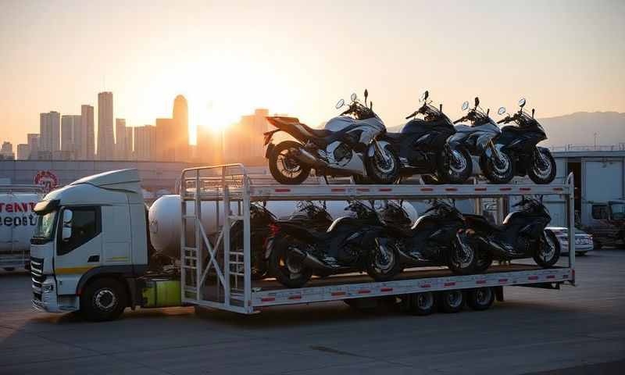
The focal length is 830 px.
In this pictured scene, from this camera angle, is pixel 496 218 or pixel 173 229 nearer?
pixel 173 229

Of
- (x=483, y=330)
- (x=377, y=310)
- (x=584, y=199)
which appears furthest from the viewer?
(x=584, y=199)

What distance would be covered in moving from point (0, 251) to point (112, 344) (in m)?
16.7

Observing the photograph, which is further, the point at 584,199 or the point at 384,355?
the point at 584,199

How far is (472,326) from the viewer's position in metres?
15.7

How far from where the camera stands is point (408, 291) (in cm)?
1670

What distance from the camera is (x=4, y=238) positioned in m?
28.5

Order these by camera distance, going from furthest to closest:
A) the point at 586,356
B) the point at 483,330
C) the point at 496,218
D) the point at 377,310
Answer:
the point at 496,218, the point at 377,310, the point at 483,330, the point at 586,356

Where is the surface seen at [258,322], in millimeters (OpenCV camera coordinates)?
(-1066, 2683, 16438)

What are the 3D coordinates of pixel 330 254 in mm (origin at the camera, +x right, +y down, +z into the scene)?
(346, 1314, 16234)

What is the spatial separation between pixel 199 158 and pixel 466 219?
56.7 m

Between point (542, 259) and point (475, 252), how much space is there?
225 cm

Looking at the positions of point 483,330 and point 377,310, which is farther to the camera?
point 377,310

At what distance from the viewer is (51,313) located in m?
17.9

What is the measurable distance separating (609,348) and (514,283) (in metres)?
5.49

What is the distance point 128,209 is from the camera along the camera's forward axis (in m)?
16.7

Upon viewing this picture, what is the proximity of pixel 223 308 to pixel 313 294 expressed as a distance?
5.59 feet

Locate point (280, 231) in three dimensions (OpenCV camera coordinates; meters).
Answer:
(-0.60, 0.84, 15.71)

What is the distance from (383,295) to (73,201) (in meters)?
6.39

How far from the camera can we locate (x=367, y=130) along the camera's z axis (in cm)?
1698

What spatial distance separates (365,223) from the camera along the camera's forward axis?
16.9 m

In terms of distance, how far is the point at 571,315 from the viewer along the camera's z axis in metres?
17.3

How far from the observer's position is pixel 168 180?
57438 millimetres
